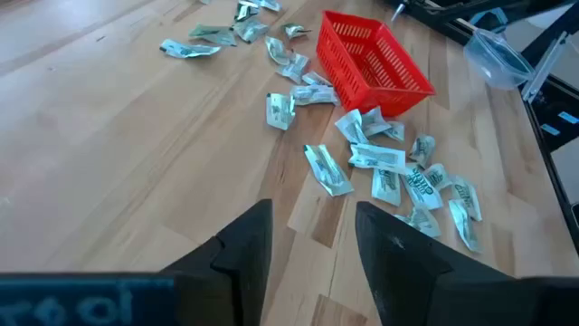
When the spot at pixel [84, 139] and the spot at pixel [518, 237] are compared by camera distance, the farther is the spot at pixel [518, 237].
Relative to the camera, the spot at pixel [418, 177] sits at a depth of 0.334 metres.
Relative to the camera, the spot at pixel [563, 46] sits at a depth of 0.587 metres.
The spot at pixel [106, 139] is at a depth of 0.240 metres.
